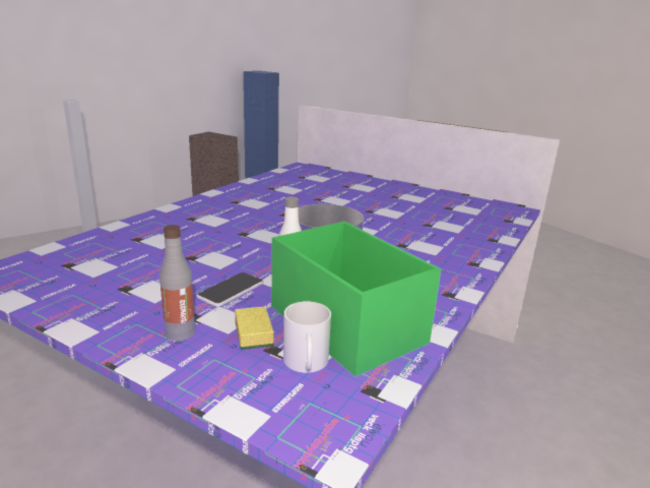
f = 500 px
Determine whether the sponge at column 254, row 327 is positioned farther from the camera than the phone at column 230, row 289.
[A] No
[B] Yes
A
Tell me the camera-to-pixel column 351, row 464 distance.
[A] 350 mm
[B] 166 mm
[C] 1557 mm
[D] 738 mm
D
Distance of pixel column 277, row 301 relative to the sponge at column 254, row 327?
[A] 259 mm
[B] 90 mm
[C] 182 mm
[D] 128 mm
D
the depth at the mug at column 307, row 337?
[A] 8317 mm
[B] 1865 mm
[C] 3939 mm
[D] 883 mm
D
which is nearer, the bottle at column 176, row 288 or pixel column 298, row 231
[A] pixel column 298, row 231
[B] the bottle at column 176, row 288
B
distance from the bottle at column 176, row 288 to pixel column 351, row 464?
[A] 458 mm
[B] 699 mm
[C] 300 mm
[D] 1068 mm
A
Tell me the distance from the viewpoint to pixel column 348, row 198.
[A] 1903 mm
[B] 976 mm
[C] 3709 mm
A
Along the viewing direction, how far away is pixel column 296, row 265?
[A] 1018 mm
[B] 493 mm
A
